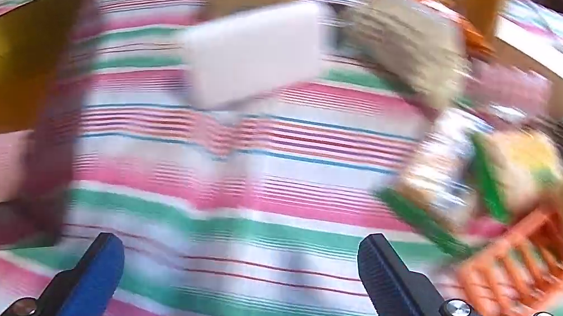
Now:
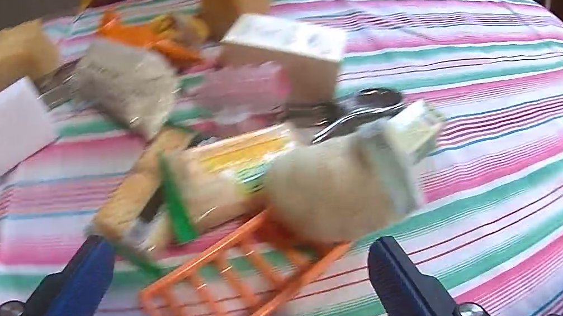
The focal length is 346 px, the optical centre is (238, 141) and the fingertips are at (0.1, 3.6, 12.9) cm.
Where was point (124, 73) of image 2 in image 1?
[424, 34]
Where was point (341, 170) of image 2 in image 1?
out of view
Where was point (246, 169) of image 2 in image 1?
[536, 168]
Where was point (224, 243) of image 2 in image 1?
[526, 230]
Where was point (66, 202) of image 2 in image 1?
[338, 151]
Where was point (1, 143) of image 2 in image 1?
[264, 62]
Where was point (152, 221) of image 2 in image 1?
[459, 196]
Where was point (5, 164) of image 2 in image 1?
[250, 89]
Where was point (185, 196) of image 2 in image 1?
[503, 179]
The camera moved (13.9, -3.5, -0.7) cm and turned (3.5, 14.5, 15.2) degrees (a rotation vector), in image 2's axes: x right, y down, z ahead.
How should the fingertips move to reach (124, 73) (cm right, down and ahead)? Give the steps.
Same point in image 1: (424, 34)
Lens distortion: too large to triangulate
Depth by eye ≈ 24.5 cm
Right of the camera ≈ -8.5 cm
Down from the camera ≈ -5.1 cm
From the fingertips = (right, down, depth) - fingertips = (-8.5, -5.1, 24.5) - (0.1, 3.6, 12.9) = (-8.6, -8.7, 11.6) cm
Between the fingers? no
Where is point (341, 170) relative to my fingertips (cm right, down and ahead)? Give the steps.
Same point in image 1: out of view, so can't triangulate
Depth by eye ≈ 16.5 cm
Right of the camera ≈ 5.1 cm
Down from the camera ≈ 1.4 cm
From the fingertips = (right, down, depth) - fingertips = (5.1, 1.4, 16.5) - (0.1, 3.6, 12.9) = (5.0, -2.2, 3.6) cm
Between the fingers? no
